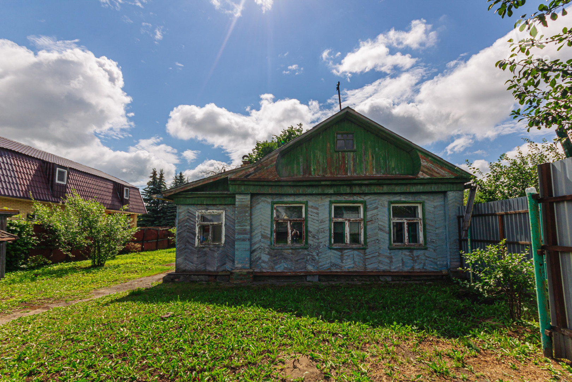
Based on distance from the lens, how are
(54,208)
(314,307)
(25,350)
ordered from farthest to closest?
(54,208), (314,307), (25,350)

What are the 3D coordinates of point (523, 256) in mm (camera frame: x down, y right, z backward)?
(1307, 4707, -5156)

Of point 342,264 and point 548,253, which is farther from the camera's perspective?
point 342,264

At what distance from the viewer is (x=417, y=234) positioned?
9289 millimetres

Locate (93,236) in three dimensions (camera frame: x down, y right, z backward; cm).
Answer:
(240, -1010, -1362)

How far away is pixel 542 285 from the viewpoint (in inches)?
153

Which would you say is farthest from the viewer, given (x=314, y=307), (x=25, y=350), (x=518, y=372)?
(x=314, y=307)

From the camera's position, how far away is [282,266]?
9312 millimetres

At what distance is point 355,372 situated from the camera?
3688mm

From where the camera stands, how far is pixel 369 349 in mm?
4363

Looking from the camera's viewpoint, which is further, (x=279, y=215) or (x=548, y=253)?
(x=279, y=215)

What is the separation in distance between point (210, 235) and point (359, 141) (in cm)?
670

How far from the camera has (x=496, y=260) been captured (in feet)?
17.0

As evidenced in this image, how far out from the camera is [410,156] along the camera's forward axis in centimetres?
990

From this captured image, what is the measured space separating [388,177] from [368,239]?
2.35m

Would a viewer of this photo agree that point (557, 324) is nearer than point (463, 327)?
Yes

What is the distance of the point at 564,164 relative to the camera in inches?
140

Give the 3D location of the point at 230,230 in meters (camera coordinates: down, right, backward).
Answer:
(1.49, -2.10, -9.75)

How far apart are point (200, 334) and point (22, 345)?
3275 mm

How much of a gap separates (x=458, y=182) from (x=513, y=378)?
271 inches

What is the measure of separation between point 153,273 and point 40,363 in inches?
332

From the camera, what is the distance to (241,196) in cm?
942

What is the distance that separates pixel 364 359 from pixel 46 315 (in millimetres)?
7582
